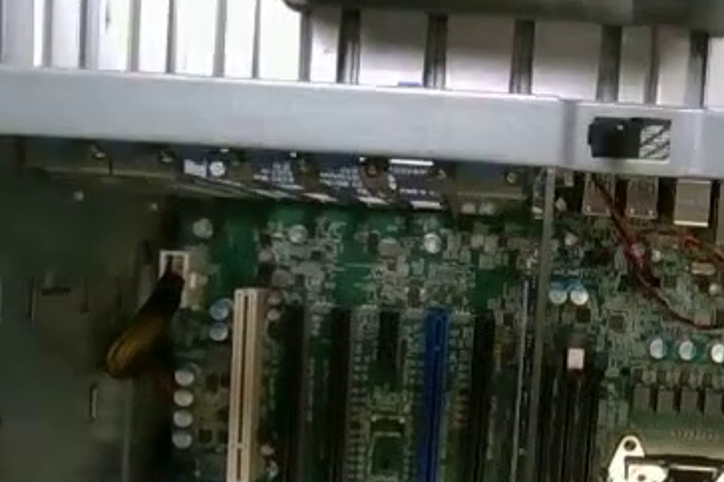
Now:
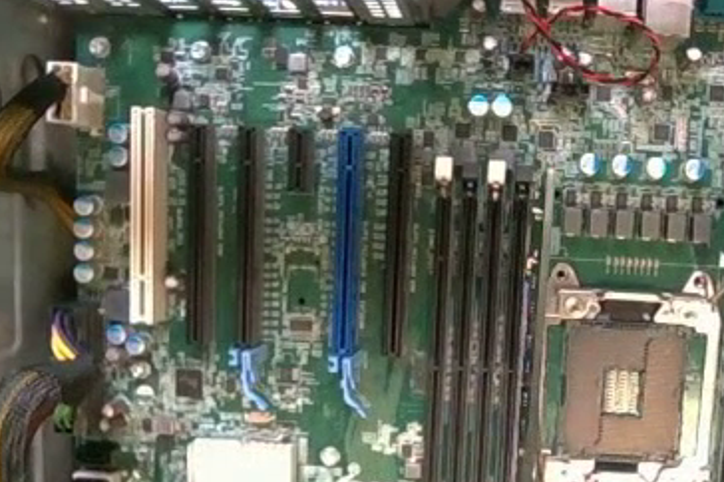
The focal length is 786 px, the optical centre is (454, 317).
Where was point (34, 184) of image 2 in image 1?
[147, 365]
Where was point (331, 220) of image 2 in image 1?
[416, 391]
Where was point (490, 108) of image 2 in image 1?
[568, 297]
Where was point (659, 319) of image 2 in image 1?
out of view
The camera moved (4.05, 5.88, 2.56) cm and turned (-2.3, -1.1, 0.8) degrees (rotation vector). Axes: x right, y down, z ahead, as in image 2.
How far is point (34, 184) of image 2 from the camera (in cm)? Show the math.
Match in image 1: (147, 365)
Lens distortion: small
Corrected for the turn = (147, 365) rotated by (2.3, 1.1, -0.8) degrees = (165, 337)
Shift in y = 337 - 184 = 153 px
Pixels from centre = 337 - 317 = 20 px
Depth = (focal length · move down - pixels from centre · move ahead) / shift = (786 · 5.88 - 20 · 2.56) / 153 = (4621.68 - 51.2) / 153 = 4570.48 / 153 = 29.9 cm
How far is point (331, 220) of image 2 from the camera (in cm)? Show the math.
Match in image 1: (416, 391)
Lens distortion: small
Corrected for the turn = (416, 391) rotated by (2.3, 1.1, -0.8) degrees = (432, 360)
Shift in y = 360 - 220 = 140 px
Pixels from centre = 360 - 317 = 43 px
Depth = (focal length · move down - pixels from centre · move ahead) / shift = (786 · 5.88 - 43 · 2.56) / 140 = (4621.68 - 110.08) / 140 = 4511.6 / 140 = 32.2 cm
